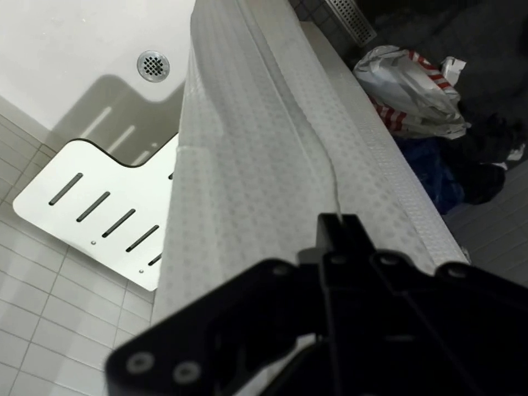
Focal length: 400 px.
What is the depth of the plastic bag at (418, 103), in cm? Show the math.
Actual size ≈ 38.9 cm
Endpoints: (383, 46), (438, 136)
Apparent size = √((438 - 383)² + (136 - 46)²) = 105 px
Distance = focal length × actual size / apparent size = 400 × 38.9 / 105 = 148.2 cm
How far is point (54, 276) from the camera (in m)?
1.21
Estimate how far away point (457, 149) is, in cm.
168.9
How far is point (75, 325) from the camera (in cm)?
116.8
